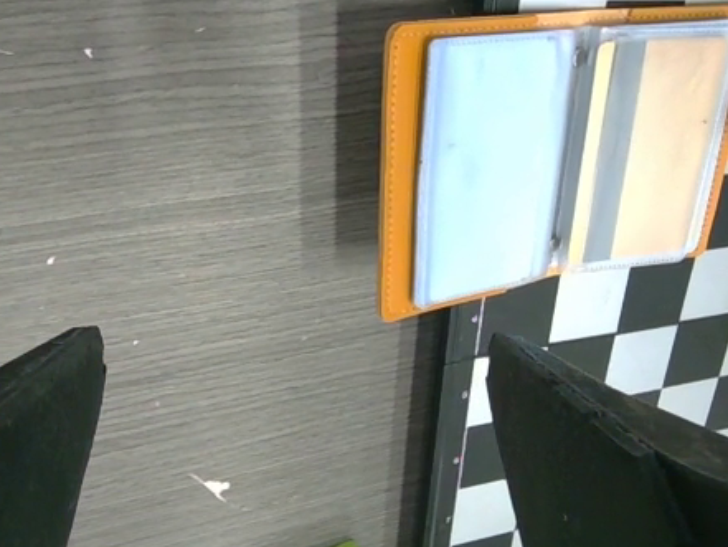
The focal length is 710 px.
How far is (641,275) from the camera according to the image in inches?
12.70

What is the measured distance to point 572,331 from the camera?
1.053ft

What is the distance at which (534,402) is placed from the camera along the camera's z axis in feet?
0.401

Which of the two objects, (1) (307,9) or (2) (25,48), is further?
(1) (307,9)

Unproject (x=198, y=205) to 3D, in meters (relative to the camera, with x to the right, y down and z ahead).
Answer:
(-0.060, -0.025, 0.255)

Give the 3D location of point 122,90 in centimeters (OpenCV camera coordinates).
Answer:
(-8.0, -6.1, 22.9)

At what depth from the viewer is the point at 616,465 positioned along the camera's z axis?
0.092 m

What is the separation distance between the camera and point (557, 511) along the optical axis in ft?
0.366

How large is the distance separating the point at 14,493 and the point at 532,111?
20.8 centimetres

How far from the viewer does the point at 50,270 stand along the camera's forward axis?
0.799 feet

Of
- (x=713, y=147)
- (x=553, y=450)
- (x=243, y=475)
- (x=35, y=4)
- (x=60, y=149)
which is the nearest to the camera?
(x=553, y=450)

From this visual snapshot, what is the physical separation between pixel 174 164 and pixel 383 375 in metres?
0.135

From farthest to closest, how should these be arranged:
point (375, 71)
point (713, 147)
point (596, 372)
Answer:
point (596, 372)
point (713, 147)
point (375, 71)

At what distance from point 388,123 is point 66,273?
0.125 meters

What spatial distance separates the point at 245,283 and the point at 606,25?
6.42 inches

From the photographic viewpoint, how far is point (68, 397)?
0.122 metres

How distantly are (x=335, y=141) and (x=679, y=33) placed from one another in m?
0.129

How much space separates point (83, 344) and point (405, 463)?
0.241 m

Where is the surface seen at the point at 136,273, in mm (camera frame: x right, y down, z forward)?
(-84, 0, 257)

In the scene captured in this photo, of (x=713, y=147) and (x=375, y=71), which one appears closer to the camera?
(x=375, y=71)

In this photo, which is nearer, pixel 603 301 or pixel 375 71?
pixel 375 71

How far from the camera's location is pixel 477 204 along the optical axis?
10.16 inches

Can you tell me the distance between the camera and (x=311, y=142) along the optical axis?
0.261 m
